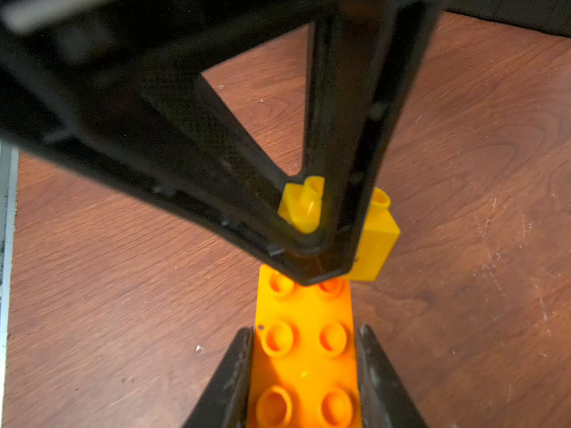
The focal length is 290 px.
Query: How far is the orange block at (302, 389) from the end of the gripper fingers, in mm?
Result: ~14 mm
